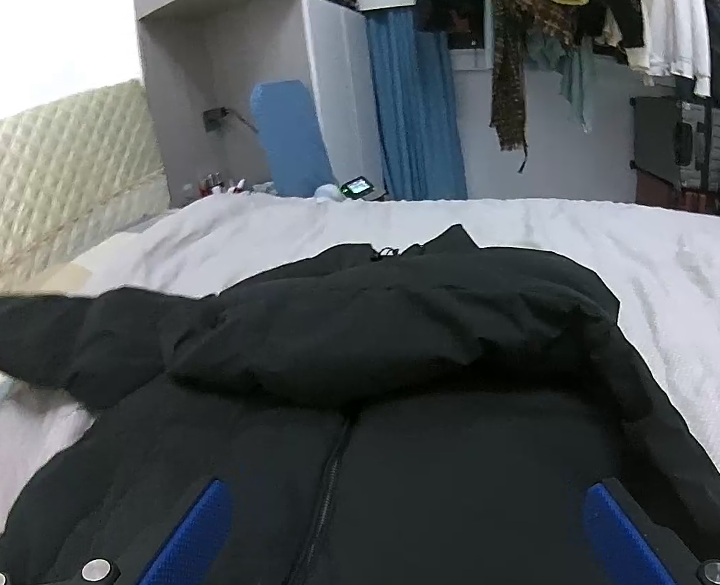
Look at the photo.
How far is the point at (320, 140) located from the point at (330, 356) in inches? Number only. 49.9
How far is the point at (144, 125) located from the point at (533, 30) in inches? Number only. 52.6
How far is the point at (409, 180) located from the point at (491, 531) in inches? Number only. 84.6
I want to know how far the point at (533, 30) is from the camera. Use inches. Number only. 48.4
